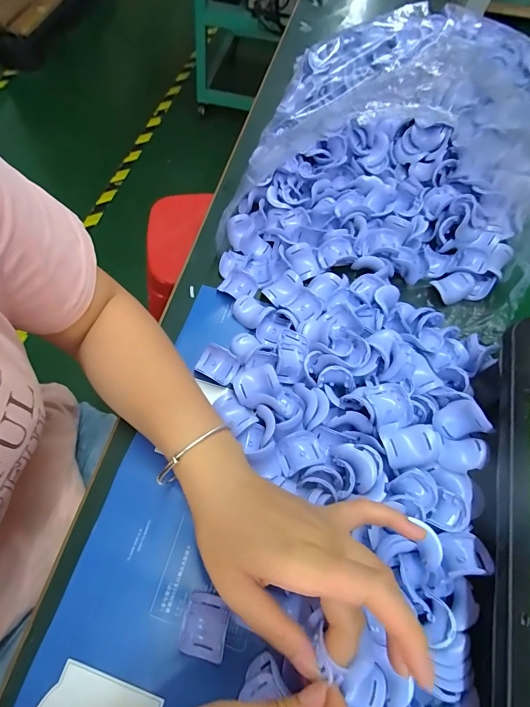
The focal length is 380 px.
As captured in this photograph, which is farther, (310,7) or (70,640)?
(310,7)

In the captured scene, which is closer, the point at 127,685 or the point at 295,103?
the point at 127,685

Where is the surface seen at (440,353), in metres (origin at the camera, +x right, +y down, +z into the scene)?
(0.160, 0.001, 0.377)

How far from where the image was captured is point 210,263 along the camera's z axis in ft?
1.38

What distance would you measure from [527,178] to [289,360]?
32.3 centimetres

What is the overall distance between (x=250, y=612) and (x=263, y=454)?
11.8 cm

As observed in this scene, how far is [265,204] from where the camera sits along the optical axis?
445 millimetres

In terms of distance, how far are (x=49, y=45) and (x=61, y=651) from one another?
8.691 ft

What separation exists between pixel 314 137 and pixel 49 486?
1.613 feet

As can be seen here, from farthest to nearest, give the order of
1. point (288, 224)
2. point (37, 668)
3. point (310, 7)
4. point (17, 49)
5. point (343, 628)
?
point (17, 49) > point (310, 7) > point (288, 224) > point (37, 668) > point (343, 628)

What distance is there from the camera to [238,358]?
354 millimetres

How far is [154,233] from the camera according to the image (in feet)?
2.59

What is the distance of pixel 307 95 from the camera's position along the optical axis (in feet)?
1.57

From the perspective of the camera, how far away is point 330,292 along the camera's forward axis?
0.40 meters

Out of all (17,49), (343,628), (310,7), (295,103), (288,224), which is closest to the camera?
(343,628)

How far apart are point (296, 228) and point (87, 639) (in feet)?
1.39

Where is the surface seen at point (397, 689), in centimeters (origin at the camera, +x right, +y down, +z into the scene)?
(7.9, 20.5, 23.6)

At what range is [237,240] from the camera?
436 millimetres

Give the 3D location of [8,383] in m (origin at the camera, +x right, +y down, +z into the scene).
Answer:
(-0.162, 0.019, 0.218)

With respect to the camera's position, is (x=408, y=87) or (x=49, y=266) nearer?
(x=49, y=266)

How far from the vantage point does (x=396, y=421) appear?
32.1cm

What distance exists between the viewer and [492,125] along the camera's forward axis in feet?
1.49

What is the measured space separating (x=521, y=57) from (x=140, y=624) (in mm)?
677
